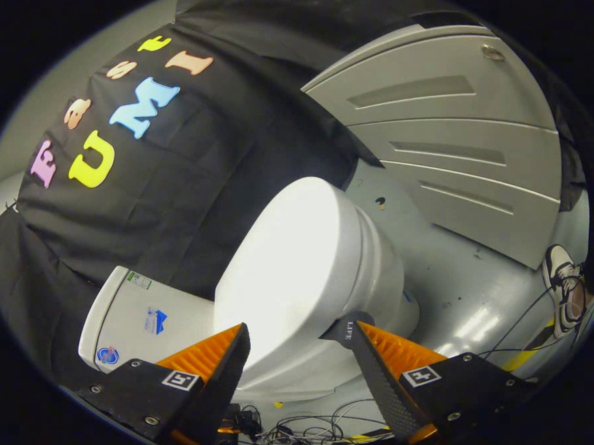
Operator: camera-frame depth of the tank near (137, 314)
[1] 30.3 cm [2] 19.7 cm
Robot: [1] 30.3 cm
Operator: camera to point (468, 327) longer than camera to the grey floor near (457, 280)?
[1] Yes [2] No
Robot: [2] No
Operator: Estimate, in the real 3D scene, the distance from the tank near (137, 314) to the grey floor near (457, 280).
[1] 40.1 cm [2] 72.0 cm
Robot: [2] 72.0 cm
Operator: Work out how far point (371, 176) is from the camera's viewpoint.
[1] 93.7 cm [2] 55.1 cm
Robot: [1] 93.7 cm
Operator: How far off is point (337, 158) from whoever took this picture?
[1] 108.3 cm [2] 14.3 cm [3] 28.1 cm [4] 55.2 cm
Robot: [1] 108.3 cm
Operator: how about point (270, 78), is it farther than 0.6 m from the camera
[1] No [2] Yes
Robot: [2] Yes
